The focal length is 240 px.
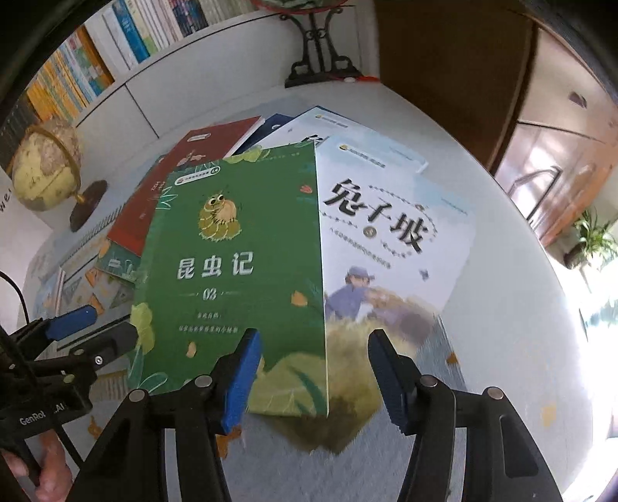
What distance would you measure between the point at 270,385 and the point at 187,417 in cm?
8.7

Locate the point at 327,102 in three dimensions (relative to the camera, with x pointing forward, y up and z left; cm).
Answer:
(30.6, 27.1, -2.5)

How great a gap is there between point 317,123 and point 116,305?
324mm

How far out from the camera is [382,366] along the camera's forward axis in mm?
91

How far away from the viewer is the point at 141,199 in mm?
254

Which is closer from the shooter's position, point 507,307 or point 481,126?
point 507,307

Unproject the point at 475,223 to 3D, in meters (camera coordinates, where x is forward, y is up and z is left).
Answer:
(0.174, 0.045, -0.147)

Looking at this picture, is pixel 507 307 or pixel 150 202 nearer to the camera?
pixel 507 307

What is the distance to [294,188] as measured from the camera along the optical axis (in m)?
0.183

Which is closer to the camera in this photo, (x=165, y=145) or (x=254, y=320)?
(x=254, y=320)

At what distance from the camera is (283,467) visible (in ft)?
0.411

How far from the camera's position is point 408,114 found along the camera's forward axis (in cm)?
26.6

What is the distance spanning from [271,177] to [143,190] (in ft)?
0.741

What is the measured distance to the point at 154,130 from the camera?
0.373 metres

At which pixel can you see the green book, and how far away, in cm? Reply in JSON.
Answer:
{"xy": [236, 278], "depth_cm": 16.2}

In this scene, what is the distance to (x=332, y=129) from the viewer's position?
238mm

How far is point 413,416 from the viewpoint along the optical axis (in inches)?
2.40

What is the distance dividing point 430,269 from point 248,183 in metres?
0.164
